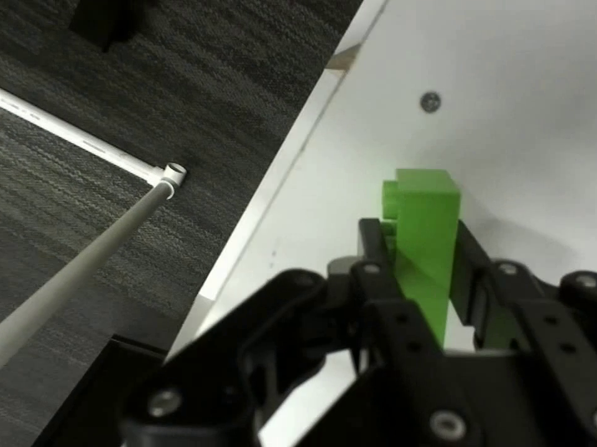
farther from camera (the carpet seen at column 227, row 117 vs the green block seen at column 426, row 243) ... carpet
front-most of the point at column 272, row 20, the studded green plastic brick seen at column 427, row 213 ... studded green plastic brick seen at column 427, row 213
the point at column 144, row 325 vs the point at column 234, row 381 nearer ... point at column 234, row 381
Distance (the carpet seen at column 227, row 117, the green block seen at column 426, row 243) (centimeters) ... 82.9
